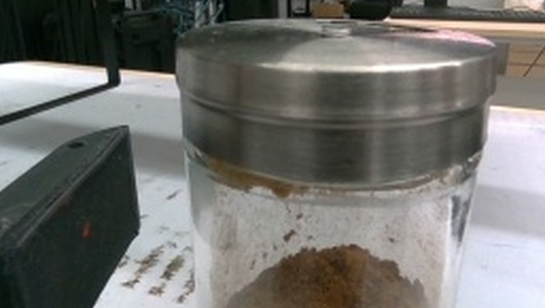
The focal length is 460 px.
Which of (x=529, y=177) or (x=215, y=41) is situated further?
(x=529, y=177)

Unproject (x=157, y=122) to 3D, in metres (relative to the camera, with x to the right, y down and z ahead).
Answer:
(-0.086, -0.025, 0.353)

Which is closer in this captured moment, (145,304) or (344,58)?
(344,58)

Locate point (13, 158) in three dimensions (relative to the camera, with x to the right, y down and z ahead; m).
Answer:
(-0.157, 0.002, 0.292)

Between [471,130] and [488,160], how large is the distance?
0.237 meters

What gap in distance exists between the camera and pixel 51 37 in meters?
1.881

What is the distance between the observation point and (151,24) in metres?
1.989

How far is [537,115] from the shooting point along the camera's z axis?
350 mm

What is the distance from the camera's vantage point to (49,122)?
358 millimetres

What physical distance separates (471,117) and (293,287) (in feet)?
0.109

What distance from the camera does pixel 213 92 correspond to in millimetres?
58

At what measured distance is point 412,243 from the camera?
2.47 inches

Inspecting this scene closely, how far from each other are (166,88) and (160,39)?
1.706 m

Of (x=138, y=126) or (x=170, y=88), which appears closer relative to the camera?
(x=138, y=126)

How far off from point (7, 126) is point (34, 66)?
235 mm

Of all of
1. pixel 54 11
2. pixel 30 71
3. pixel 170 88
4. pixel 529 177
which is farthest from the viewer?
pixel 54 11

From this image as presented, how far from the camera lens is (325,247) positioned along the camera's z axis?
61mm

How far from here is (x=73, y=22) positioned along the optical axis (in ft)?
5.848

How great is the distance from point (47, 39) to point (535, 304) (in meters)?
2.078

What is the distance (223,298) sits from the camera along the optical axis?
74 millimetres

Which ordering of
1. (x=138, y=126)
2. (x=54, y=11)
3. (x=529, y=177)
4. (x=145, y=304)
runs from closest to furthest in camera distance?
(x=145, y=304) < (x=529, y=177) < (x=138, y=126) < (x=54, y=11)

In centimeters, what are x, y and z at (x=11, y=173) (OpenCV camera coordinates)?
(-14.7, 1.0, 27.1)
